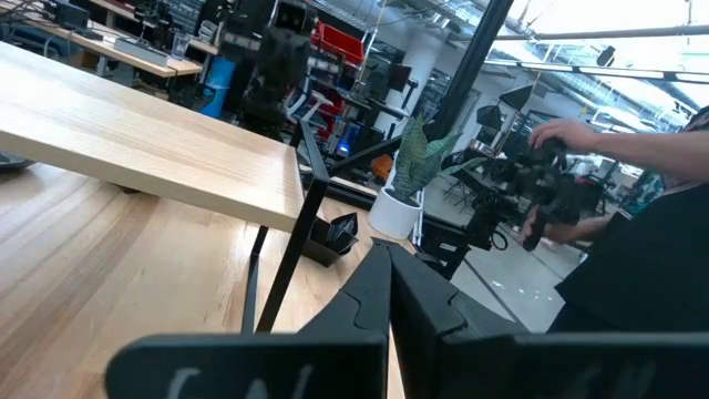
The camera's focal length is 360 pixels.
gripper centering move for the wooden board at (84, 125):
19.0cm to the left, 2.4cm up.
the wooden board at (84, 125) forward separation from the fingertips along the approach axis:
13.9cm.
